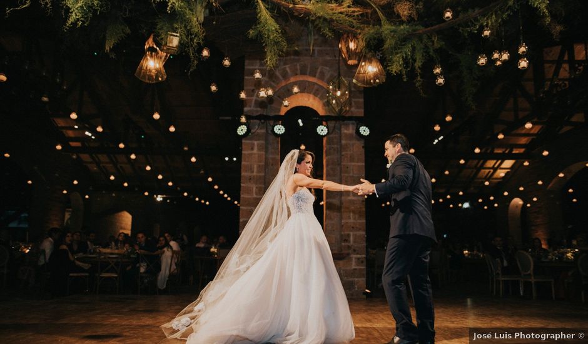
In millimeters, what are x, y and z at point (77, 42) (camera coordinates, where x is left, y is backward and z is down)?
(2521, -5121, -1503)

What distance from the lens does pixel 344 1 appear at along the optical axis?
3777 millimetres

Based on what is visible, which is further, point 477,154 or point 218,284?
point 477,154

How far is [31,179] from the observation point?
558 inches

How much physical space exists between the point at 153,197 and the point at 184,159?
436cm

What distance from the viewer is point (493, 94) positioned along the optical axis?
1388 cm

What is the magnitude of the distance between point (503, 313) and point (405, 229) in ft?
10.9

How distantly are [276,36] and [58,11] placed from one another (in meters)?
2.49

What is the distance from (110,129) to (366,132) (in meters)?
11.2

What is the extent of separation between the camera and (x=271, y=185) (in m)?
4.38

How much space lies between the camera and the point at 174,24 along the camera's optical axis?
3645 millimetres

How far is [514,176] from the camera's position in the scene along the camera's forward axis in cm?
1683

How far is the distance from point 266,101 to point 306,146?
802cm

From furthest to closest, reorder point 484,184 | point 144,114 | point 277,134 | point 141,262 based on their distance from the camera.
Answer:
point 484,184 → point 144,114 → point 141,262 → point 277,134

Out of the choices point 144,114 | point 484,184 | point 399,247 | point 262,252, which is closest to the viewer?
point 399,247

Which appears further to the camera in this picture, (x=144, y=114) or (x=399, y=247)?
(x=144, y=114)

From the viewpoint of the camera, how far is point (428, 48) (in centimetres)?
425

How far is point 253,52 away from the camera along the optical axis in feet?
22.4

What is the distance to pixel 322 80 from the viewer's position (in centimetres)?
710

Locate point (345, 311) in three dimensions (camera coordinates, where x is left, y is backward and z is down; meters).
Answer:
(-0.41, -3.46, 1.10)

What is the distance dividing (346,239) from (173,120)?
32.3ft

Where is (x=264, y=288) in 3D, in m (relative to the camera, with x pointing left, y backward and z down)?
(0.23, -3.45, 0.91)

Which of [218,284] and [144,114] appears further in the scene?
[144,114]
